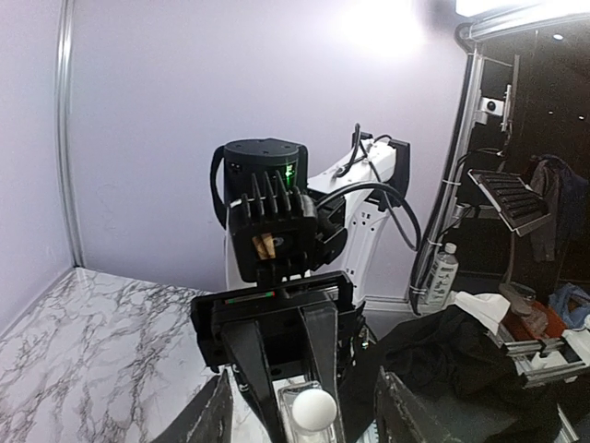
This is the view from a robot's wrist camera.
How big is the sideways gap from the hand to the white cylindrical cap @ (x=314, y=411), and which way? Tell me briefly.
Roughly 0.4 centimeters right.

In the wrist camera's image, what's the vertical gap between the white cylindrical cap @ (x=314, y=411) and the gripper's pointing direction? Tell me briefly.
0.9 centimeters down in the wrist view.

